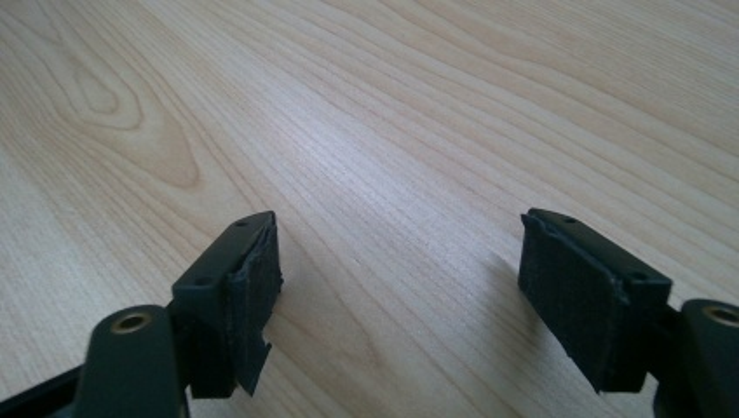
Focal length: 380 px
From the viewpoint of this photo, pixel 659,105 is 14.0cm away.
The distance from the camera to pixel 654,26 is 16.4cm.
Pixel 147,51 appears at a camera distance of 15.6cm.
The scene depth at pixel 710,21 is 16.5cm.
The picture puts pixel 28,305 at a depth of 10.2cm.
